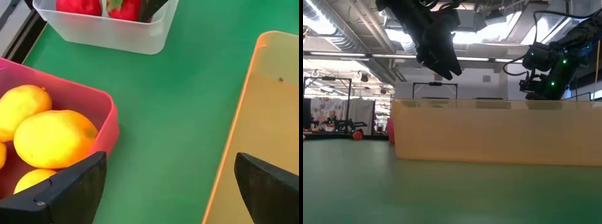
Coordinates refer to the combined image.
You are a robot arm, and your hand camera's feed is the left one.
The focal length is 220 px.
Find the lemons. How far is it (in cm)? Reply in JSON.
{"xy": [55, 138], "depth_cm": 22.8}
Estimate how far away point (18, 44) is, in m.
0.344
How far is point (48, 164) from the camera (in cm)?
23.4
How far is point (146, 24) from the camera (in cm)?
27.0
